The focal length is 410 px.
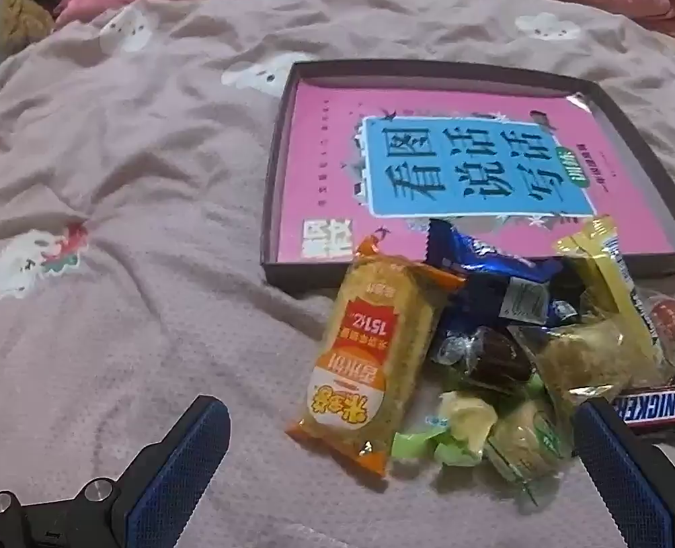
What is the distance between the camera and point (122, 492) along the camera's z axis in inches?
2.72

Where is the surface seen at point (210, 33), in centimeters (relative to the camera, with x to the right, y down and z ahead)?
(-16.2, -28.1, 41.8)

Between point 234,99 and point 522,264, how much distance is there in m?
0.262

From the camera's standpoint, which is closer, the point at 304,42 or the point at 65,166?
the point at 65,166

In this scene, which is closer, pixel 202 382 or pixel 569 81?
pixel 202 382

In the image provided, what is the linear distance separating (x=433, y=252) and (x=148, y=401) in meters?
0.161

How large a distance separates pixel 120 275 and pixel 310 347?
129mm

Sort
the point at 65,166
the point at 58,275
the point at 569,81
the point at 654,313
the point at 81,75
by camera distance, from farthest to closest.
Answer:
the point at 81,75 > the point at 569,81 > the point at 65,166 > the point at 58,275 > the point at 654,313

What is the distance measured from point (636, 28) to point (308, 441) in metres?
0.740

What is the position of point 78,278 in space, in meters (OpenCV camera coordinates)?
(-0.171, 0.002, 0.234)

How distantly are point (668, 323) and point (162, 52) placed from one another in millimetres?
544

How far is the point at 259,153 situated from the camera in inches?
11.67

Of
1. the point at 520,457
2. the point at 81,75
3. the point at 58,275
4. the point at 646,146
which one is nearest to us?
the point at 520,457

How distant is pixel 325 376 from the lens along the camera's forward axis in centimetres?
17.5

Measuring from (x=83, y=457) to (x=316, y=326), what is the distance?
0.150m

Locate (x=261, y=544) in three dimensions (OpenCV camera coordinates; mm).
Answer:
(-39, 121, 157)

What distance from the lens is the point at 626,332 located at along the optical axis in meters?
0.158

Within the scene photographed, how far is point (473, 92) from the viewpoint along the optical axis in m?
0.351

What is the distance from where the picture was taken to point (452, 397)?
0.182 meters

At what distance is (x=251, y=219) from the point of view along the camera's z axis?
0.864 ft

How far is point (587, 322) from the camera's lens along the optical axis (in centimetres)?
18.2

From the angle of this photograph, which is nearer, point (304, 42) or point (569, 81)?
point (569, 81)

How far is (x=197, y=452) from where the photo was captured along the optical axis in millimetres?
93
